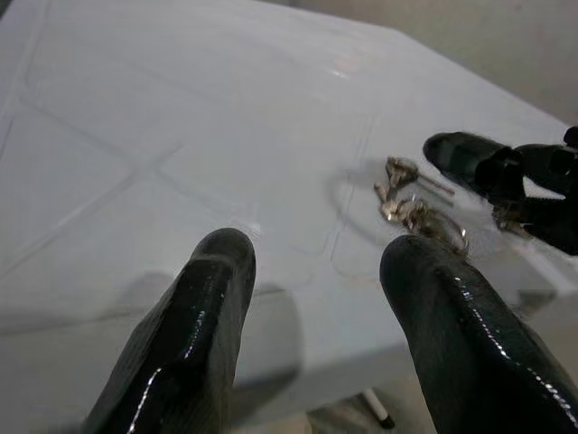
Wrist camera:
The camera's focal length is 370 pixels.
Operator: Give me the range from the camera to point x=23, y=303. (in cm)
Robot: 11.8 centimetres
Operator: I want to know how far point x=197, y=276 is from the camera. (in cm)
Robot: 7.3 centimetres
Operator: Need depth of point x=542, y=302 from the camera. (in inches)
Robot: 7.6 inches
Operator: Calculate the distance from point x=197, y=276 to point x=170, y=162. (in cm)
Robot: 15.0 centimetres
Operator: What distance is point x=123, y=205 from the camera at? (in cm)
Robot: 16.9 centimetres
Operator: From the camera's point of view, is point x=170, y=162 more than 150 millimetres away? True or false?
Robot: true
